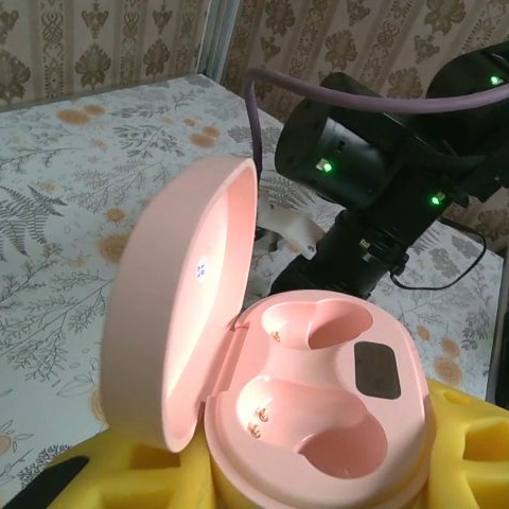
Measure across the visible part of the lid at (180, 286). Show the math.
Real size ≈ 4.8 cm
Opposite edges: (131, 438), (222, 156)
Apparent size = √((222 − 131)² + (438 − 156)²) = 296 px
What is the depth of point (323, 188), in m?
0.256
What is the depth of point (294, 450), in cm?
7.1
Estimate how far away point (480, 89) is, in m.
0.242
